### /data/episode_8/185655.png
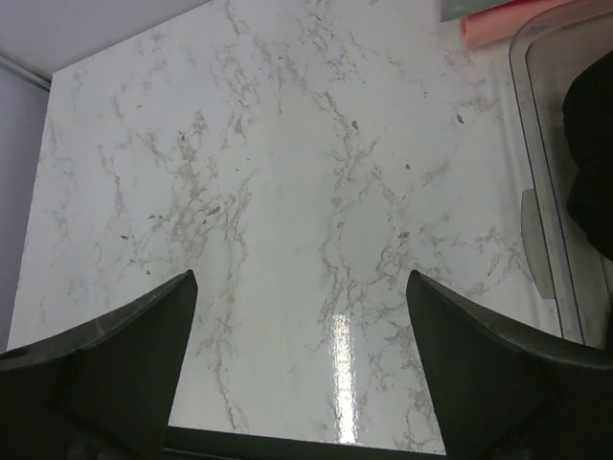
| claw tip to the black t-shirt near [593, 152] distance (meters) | 0.311 |
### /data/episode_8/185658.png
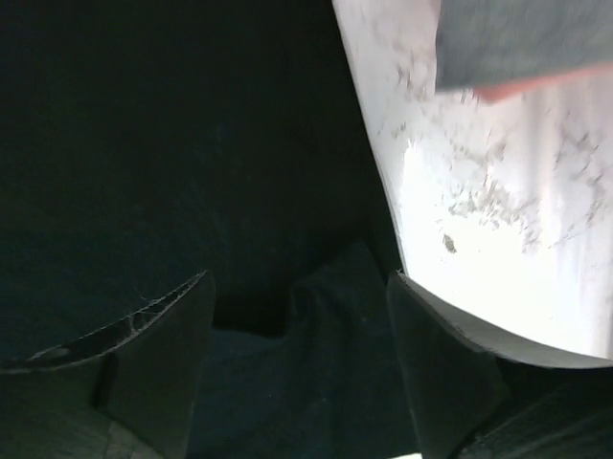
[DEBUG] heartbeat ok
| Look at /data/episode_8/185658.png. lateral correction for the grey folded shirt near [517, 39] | right |
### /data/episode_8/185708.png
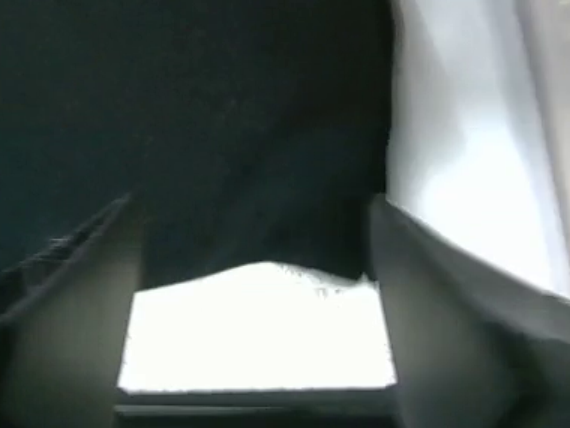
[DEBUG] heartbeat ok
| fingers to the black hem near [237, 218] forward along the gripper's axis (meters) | 0.037 |
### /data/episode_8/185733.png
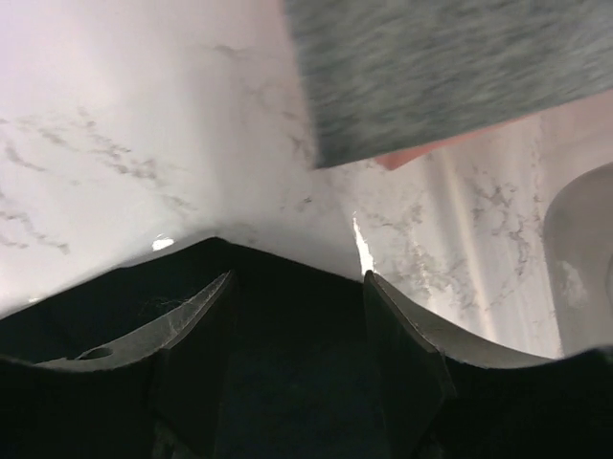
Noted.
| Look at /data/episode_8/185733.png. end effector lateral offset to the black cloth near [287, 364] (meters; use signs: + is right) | -0.006 |
